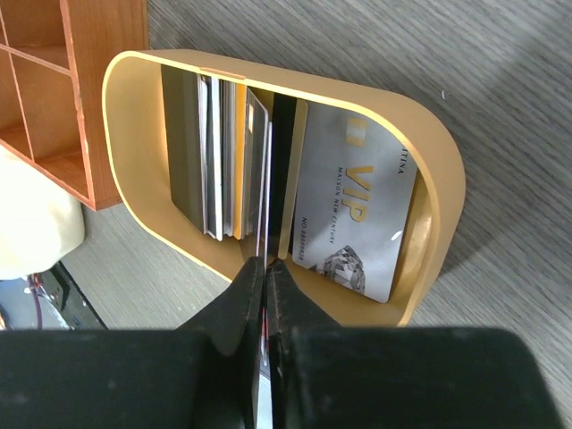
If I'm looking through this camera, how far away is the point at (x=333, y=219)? around 7.1 inches
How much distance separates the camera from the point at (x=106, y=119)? around 8.4 inches
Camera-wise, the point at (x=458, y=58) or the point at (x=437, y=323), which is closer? the point at (x=458, y=58)
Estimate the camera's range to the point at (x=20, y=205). around 13.8 inches
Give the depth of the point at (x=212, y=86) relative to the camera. around 6.7 inches
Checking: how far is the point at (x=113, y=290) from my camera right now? around 15.9 inches
